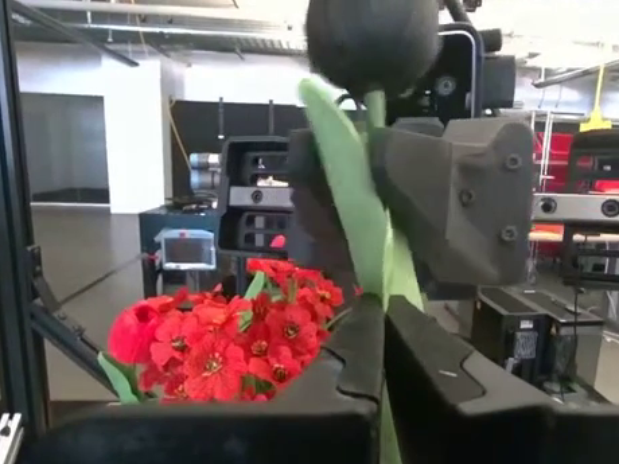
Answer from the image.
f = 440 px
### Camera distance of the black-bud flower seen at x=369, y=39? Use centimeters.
10.8 cm

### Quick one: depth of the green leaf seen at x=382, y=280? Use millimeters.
104 mm

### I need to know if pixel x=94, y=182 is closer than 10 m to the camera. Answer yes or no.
yes

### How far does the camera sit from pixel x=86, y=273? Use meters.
3.821 m

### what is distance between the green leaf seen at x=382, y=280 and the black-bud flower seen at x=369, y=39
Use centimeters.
6.0 cm

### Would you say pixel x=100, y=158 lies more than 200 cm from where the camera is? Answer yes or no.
yes

